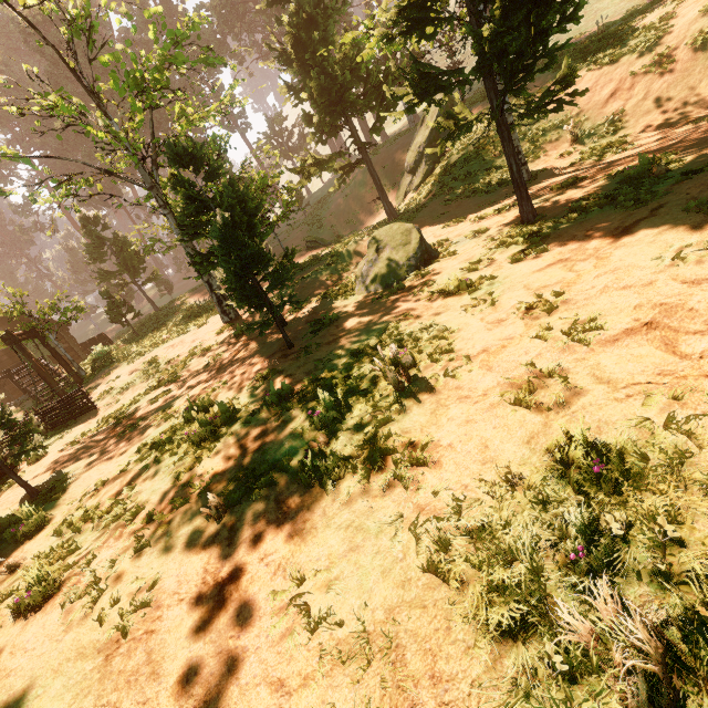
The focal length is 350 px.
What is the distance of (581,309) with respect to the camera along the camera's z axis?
4.99 meters

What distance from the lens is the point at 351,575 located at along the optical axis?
10.3 feet

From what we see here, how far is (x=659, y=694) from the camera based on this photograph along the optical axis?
5.85 feet

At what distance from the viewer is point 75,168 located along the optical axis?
43.6m

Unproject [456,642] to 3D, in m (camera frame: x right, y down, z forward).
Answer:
(0.68, 1.93, 2.37)

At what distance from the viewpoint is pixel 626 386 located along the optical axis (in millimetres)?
3502

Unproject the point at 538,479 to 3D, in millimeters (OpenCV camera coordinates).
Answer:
(1610, 1097, 3094)

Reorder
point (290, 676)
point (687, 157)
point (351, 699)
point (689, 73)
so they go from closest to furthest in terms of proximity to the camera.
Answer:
point (351, 699), point (290, 676), point (687, 157), point (689, 73)

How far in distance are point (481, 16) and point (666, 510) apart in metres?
10.1

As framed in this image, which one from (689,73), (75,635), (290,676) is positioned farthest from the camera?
(689,73)

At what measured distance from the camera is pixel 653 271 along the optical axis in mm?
4961

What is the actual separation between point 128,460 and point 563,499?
8.28 m

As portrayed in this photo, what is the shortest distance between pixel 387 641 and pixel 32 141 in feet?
217

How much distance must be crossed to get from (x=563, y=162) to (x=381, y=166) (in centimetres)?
1587

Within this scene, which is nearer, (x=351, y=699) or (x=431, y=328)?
(x=351, y=699)

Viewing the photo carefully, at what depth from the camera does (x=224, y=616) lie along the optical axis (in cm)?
334

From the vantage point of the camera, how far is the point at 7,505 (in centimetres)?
841

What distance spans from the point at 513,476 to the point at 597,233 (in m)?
6.15

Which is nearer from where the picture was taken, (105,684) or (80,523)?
(105,684)

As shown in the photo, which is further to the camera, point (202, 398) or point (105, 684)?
point (202, 398)

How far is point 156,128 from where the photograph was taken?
39125mm

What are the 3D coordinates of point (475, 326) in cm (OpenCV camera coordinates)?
(205, -46, 598)

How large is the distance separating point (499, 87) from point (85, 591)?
17.5m
